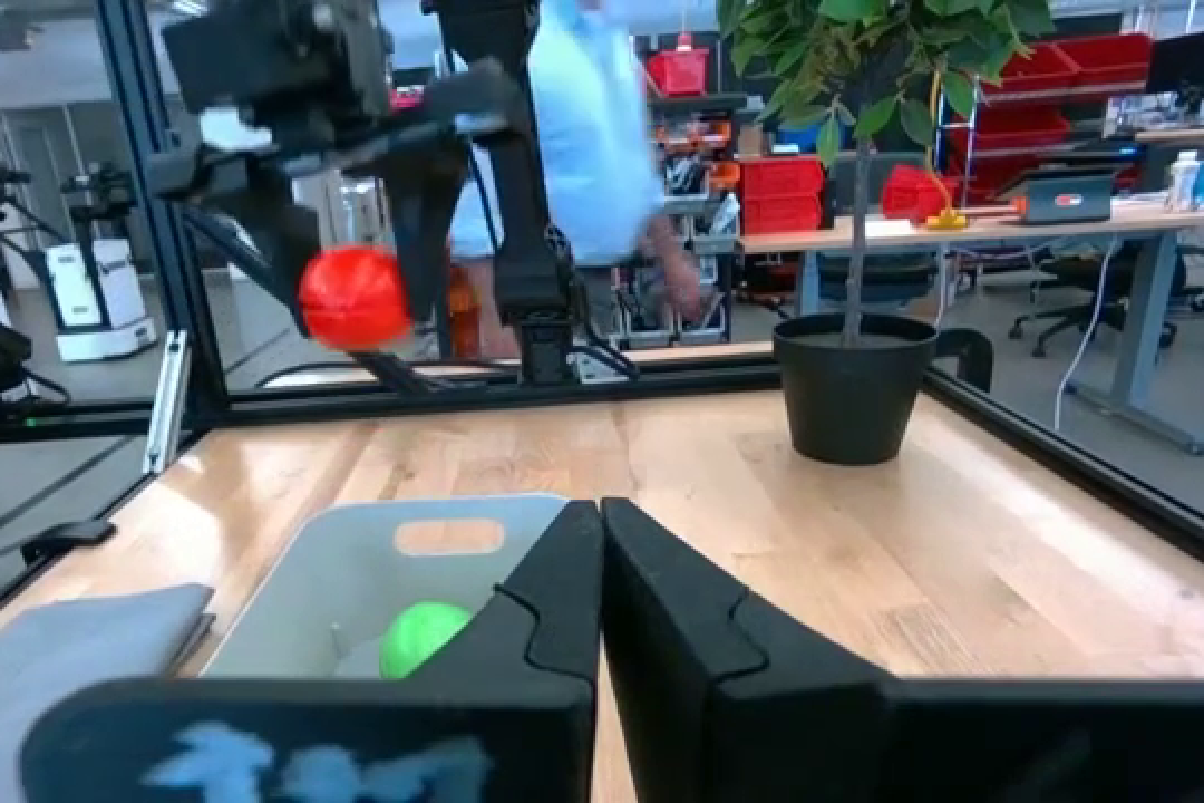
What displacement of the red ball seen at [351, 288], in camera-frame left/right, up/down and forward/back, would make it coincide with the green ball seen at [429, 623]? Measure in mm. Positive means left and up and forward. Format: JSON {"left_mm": -33, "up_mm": -152, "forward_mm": 10}
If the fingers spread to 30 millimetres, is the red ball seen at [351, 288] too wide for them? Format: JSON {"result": true}
